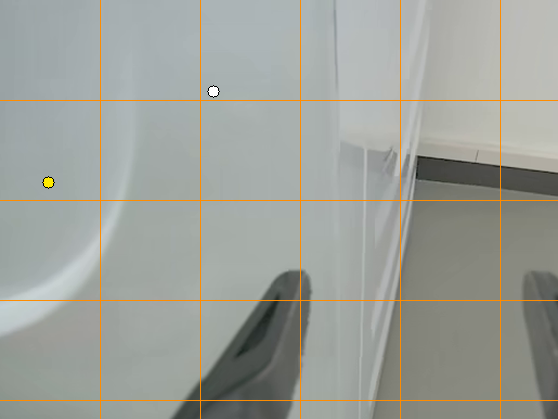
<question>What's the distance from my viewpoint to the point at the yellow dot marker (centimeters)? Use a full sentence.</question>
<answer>The camera is separated from the point at the yellow dot marker by 28.5 centimetres.</answer>
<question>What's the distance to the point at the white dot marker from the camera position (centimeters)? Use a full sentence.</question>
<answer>Seen from the camera, the point at the white dot marker lies at a depth of 20.1 centimetres.</answer>
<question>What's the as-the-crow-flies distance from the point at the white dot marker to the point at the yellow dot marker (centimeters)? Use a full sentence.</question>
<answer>Taking depth into account, the point at the white dot marker and the point at the yellow dot marker are 12.3 centimetres apart.</answer>
